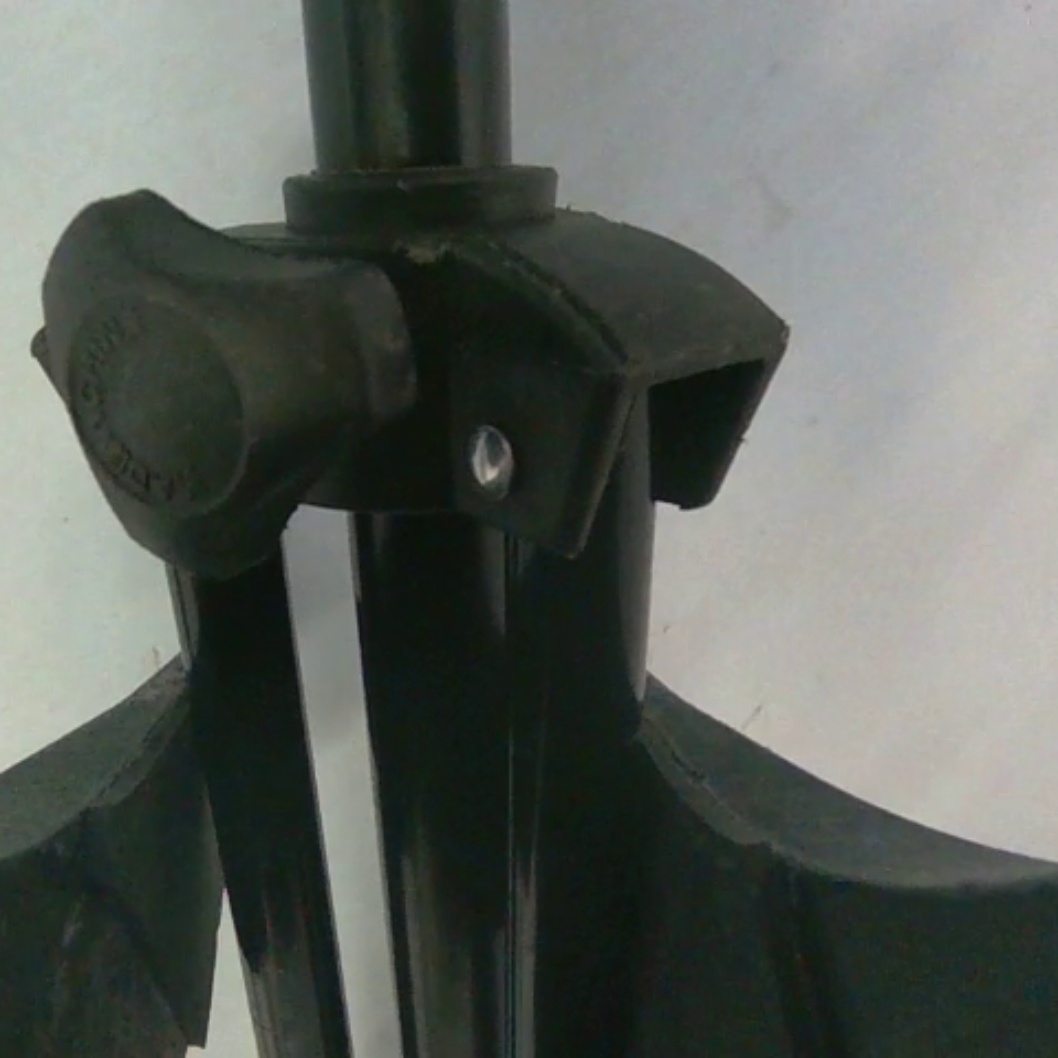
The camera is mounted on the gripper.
object width the black thumb knob at (223, 351) ... 0.03 m
the black thumb knob at (223, 351) z distance from camera ... 0.07 m
